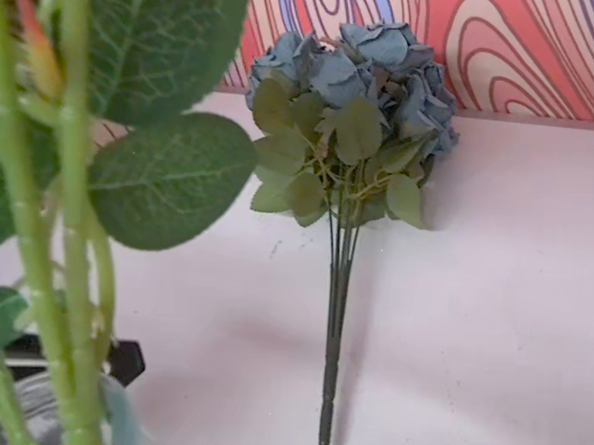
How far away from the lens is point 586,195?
1.380 ft

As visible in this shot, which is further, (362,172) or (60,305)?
(362,172)

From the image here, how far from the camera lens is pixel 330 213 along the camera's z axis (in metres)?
0.493

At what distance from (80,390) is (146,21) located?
0.244 feet

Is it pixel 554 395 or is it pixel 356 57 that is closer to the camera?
pixel 554 395

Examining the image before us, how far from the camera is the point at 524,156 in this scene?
0.482m

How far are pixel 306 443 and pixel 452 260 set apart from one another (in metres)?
0.159

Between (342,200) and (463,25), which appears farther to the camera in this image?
(463,25)

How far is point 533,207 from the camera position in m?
0.434

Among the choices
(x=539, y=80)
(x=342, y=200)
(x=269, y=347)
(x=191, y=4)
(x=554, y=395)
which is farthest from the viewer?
(x=539, y=80)

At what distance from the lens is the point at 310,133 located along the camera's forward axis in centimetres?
48.6

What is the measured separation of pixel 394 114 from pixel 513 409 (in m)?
0.256

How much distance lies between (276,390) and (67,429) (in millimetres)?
269

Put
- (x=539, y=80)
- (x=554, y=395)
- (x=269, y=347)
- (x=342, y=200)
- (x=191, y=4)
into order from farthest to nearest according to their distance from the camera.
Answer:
(x=539, y=80) > (x=342, y=200) > (x=269, y=347) > (x=554, y=395) > (x=191, y=4)

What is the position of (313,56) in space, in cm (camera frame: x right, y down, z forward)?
(1.8, -13.7, 51.1)

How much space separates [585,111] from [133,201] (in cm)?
50.1

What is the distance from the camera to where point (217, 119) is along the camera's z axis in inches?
4.94

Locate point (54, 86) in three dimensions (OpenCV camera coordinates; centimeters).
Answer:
(-3.8, -2.1, 10.5)

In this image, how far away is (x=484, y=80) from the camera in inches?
22.23

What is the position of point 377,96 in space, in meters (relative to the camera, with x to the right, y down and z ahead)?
(0.069, -0.100, 0.481)

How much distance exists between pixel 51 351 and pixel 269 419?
0.273 metres

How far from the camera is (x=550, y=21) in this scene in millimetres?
483

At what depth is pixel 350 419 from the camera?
0.361m
